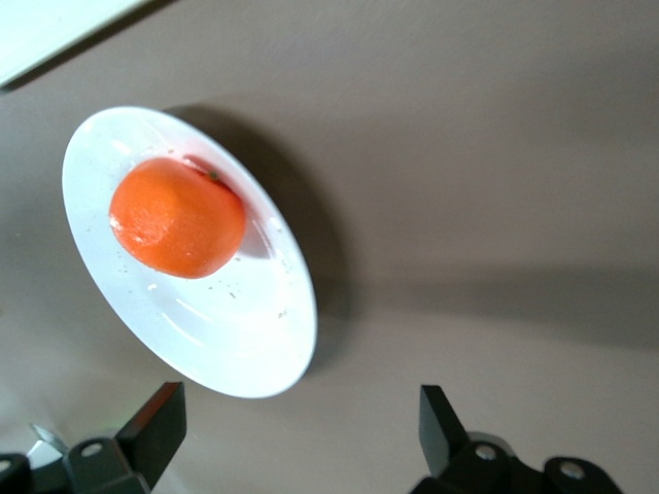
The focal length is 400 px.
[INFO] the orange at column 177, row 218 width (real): 7.2 centimeters
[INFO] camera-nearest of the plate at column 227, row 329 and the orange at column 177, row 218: The orange
